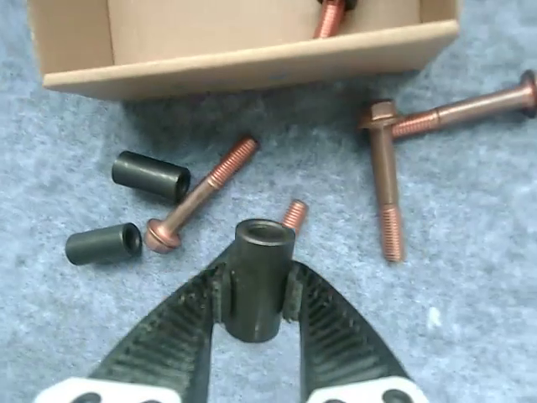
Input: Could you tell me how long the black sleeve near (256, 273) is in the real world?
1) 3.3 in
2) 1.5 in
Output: 2
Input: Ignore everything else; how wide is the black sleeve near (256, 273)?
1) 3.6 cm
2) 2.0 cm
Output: 2
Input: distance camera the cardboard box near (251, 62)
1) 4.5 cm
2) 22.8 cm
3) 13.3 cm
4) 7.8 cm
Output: 3
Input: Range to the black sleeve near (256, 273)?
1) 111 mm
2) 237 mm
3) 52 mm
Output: 1
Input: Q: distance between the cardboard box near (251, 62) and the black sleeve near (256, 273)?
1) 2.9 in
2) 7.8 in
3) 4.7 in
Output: 1
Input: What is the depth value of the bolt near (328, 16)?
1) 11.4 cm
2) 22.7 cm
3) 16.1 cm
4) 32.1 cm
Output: 3
